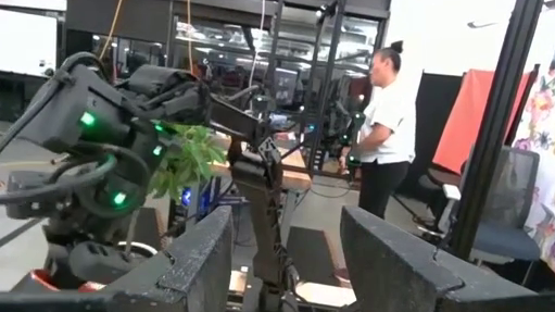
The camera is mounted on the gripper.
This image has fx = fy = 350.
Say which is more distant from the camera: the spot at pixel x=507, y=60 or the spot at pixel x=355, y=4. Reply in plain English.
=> The spot at pixel x=355, y=4 is further.
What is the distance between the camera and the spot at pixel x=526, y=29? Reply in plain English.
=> Looks like 27.3 inches.
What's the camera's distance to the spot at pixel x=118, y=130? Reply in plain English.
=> Roughly 12.4 inches.
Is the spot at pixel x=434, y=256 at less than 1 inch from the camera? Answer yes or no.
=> No
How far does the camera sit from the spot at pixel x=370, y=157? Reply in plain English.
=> Close to 108.6 inches.
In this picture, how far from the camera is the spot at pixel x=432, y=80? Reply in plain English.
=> Somewhere near 183.6 inches.
